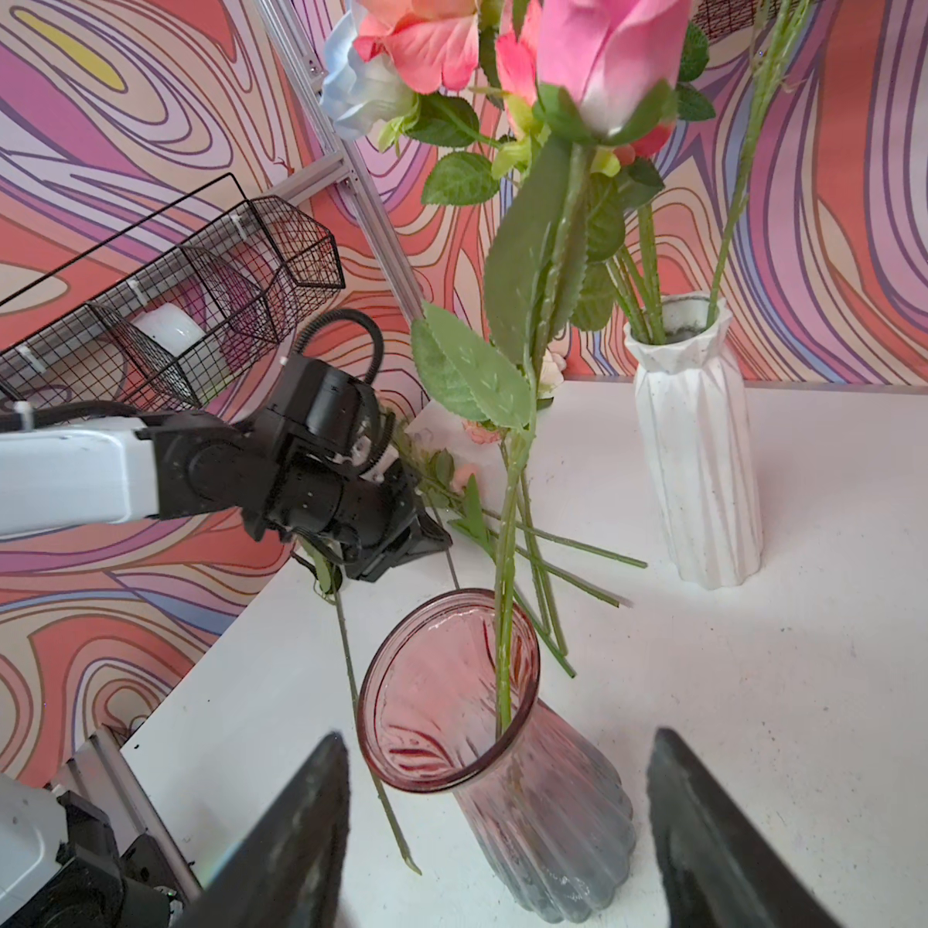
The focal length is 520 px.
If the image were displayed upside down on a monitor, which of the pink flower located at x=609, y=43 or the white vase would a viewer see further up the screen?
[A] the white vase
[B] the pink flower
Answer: [A] the white vase
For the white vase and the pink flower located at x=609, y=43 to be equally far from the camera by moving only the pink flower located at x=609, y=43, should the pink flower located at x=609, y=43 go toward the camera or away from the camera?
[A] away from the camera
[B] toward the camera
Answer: [A] away from the camera
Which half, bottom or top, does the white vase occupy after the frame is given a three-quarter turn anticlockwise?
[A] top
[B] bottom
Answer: [B] bottom
